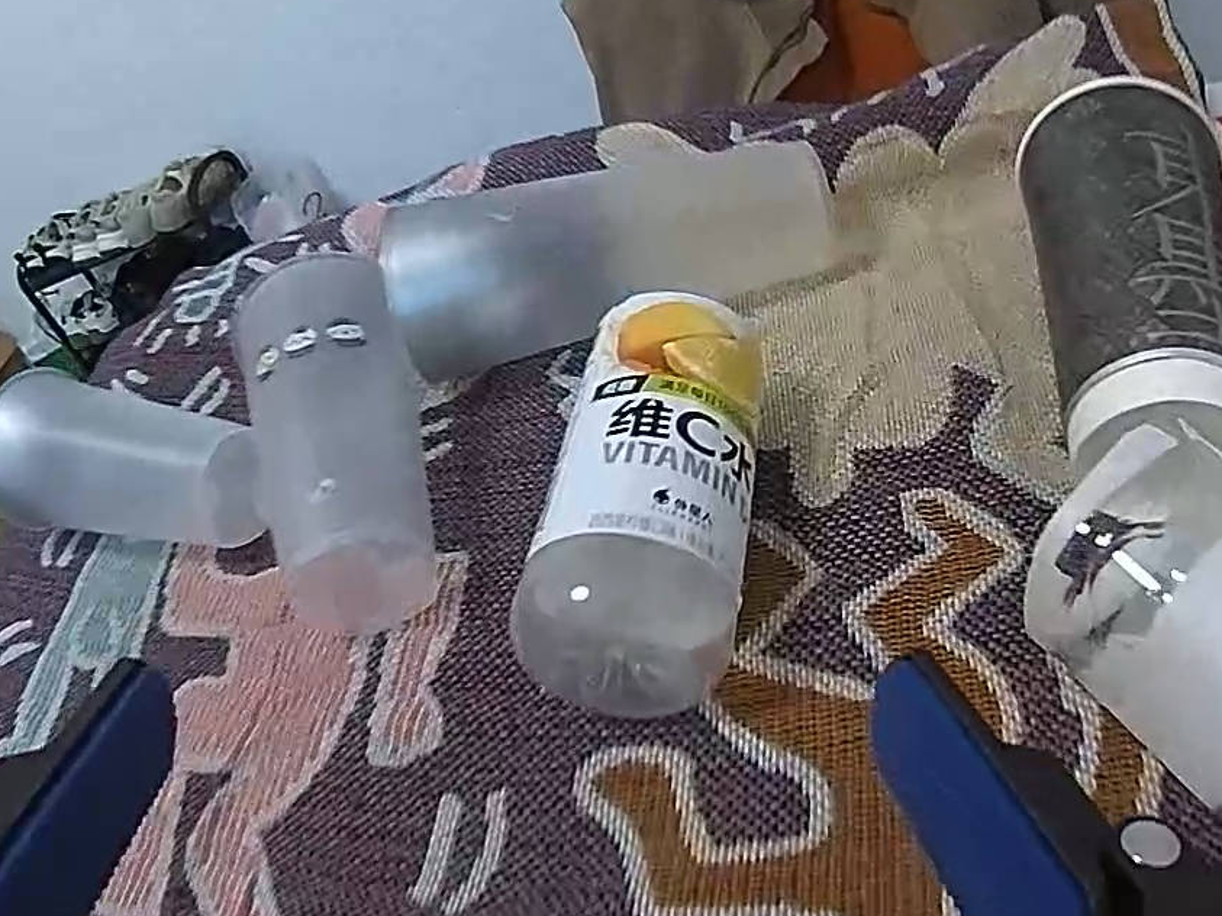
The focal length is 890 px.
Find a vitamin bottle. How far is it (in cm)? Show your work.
Pixel: (650, 500)
Endpoints: (552, 478), (748, 531)
Span in the image = √((748 − 552)² + (531 − 478)²) = 203 px
Real span ≈ 5.7 cm
Depth = focal length × real span ÷ span in the image = 890 × 5.7 ÷ 203 = 25.0 cm
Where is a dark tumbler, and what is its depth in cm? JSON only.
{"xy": [1135, 283], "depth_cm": 20.9}
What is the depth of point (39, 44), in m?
1.705
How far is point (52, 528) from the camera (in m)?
0.443
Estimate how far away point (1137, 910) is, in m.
0.055
